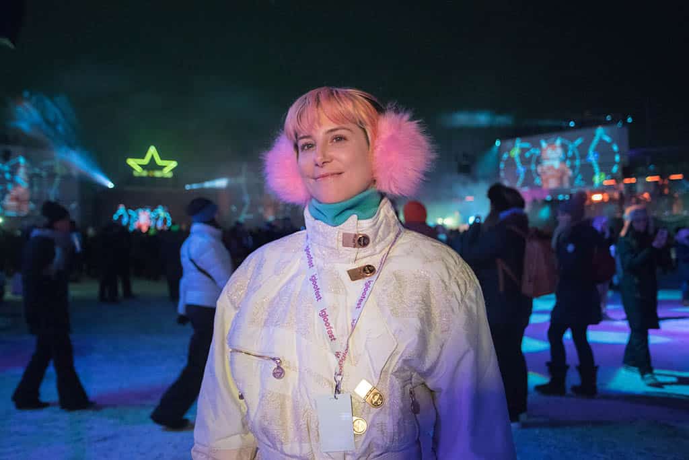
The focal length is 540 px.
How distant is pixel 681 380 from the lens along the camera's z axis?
5426 millimetres

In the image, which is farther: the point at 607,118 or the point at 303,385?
the point at 607,118

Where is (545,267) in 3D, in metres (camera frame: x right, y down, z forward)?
(1.64, 0.30, 4.39)

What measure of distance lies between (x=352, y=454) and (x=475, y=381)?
387 mm

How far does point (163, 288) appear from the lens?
51.5 ft

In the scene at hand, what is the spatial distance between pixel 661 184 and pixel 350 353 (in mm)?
26741

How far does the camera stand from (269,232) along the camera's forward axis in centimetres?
1305

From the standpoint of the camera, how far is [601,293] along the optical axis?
9.61 m

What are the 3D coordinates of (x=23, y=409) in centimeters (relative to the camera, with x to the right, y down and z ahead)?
(-292, 163, 489)

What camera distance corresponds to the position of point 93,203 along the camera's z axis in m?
37.7

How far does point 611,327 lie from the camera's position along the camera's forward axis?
8.44 m

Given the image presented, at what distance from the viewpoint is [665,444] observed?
3873mm

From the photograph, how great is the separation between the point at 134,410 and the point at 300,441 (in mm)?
3930

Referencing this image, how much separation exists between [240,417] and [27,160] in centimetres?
3771

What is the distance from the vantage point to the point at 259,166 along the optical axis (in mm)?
2098

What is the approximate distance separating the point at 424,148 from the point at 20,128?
39.0m

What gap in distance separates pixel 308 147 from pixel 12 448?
12.5 feet

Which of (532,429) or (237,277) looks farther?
(532,429)

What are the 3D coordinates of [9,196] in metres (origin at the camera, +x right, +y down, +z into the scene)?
(-20.13, -1.98, 32.31)

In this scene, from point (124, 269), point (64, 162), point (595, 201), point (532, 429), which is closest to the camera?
point (532, 429)

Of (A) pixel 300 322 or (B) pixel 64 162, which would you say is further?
(B) pixel 64 162

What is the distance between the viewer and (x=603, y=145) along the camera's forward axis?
27.0 meters

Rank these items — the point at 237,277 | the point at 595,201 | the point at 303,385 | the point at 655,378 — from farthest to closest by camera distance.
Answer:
the point at 595,201
the point at 655,378
the point at 237,277
the point at 303,385
